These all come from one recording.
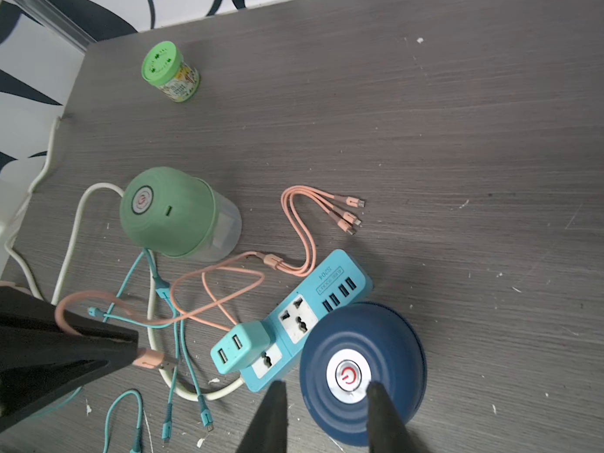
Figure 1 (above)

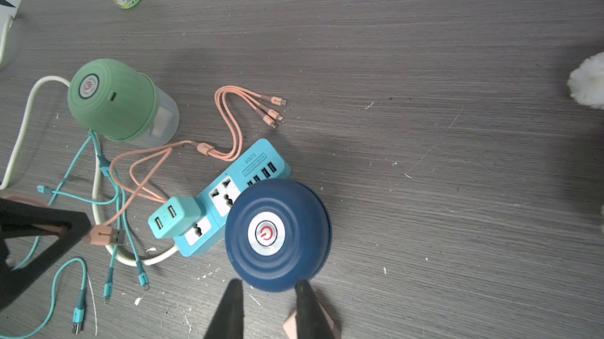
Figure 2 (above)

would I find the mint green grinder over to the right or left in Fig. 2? Left.
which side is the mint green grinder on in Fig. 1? Left.
